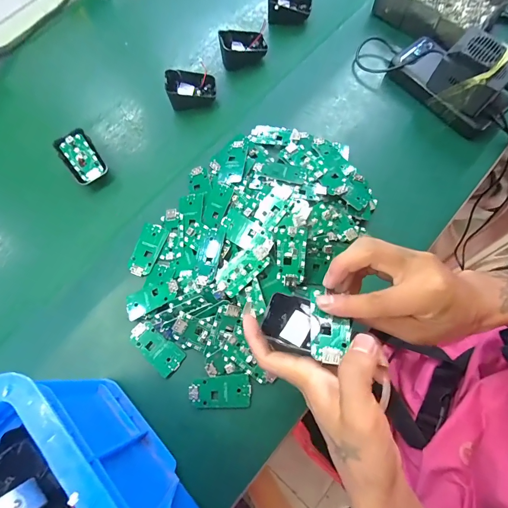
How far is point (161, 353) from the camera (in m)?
0.351
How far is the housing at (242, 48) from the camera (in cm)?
48.0
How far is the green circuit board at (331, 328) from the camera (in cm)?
25.2
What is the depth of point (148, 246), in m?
0.382
